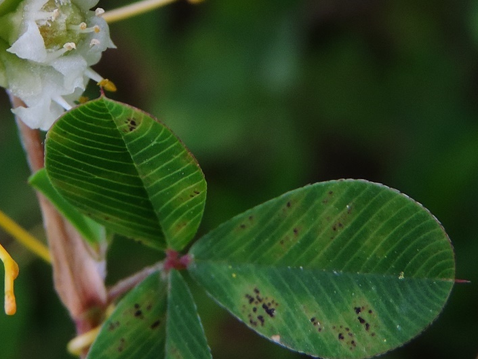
Operator: Between the green leaflet at [329, 270] and the small white flower at [53, 49], how far is it, in centimetres?
Robot: Around 1.8 cm, point to point.
Operator: How far off is the small white flower at [53, 49] from whoever took this picture, in centimetres?
Robot: Depth: 6.9 cm.
Operator: Not the pixel distance, the real one: how far is the surface at [404, 229] from the surface at [248, 294], in centimetres?
Robot: The distance is about 0.9 cm.
Operator: Tell me the distance from the camera to the green leaflet at [329, 270]. Answer in centimetres.
Robot: Estimated at 7.2 cm.
Operator: How far does the camera sit from the surface at [248, 294], in centimetres?
Robot: The depth is 7.3 cm.
